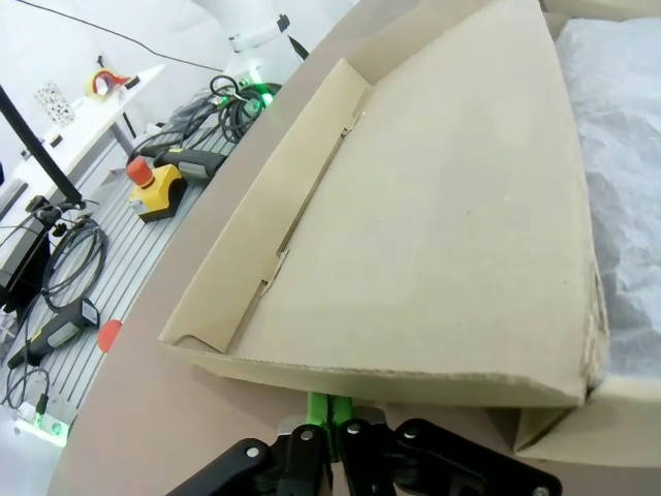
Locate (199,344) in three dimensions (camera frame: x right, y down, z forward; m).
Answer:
(-0.066, 0.046, 0.197)

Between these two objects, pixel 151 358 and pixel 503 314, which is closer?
pixel 503 314

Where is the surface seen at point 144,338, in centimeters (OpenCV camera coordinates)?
(-13.3, 5.9, 26.0)

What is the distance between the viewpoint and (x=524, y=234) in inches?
3.99

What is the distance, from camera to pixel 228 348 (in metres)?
0.212

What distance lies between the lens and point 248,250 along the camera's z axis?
0.226m

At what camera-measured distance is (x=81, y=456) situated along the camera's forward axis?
213 millimetres

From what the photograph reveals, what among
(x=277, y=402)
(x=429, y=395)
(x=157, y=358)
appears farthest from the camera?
(x=157, y=358)

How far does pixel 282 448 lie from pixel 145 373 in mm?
186

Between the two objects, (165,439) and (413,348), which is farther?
(165,439)

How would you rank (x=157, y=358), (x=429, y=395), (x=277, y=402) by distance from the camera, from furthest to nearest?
(x=157, y=358)
(x=277, y=402)
(x=429, y=395)

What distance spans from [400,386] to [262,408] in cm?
11.3

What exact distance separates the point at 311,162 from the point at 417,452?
0.224 meters

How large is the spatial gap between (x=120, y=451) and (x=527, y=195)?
10.59 inches

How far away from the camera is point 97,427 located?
22.5 centimetres

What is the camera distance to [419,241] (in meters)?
0.142

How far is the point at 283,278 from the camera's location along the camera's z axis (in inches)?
8.72

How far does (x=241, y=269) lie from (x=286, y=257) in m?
0.030

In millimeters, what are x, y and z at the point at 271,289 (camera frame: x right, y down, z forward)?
(-30, 18, 224)

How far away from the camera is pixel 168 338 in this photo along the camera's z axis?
0.188m

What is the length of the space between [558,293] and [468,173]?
7.3cm

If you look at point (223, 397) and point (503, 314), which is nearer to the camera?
point (503, 314)

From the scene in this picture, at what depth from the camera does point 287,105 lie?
0.402 meters
